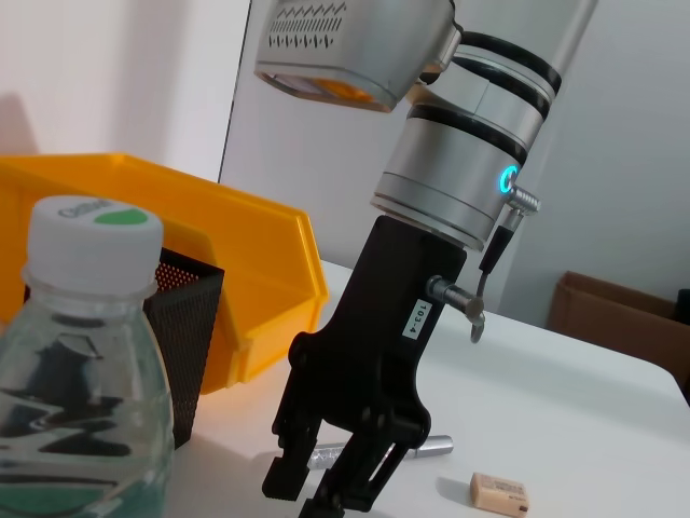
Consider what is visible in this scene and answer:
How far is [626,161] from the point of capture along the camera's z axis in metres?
2.336

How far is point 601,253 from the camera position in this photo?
7.990 ft

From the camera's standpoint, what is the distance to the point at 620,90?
227.9 cm

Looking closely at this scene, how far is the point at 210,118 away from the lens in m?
0.798

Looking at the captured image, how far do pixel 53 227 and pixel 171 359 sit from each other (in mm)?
197

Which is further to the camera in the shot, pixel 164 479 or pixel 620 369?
pixel 620 369

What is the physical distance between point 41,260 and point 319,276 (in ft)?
1.172

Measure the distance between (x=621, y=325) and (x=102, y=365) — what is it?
7.449 feet

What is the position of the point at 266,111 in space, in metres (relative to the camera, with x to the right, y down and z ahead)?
(-0.090, -0.190, 0.832)

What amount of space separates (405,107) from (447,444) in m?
0.467

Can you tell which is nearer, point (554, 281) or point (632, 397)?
point (632, 397)

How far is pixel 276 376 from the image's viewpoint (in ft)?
1.637

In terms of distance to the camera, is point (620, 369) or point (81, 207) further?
point (620, 369)

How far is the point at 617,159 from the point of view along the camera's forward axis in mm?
2340

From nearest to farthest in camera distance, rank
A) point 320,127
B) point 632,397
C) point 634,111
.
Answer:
point 632,397, point 320,127, point 634,111

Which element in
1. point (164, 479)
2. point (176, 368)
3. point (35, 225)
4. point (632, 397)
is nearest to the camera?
point (35, 225)

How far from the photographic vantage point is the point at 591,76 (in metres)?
2.286

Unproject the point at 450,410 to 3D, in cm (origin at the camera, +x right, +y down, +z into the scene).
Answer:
(8.7, 11.5, 50.9)

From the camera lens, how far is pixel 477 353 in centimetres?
63.6

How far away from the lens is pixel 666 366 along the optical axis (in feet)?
7.288

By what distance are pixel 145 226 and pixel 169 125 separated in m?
0.585

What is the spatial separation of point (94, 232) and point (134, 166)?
1.361 feet

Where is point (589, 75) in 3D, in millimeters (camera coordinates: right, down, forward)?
(866, -646, 2285)
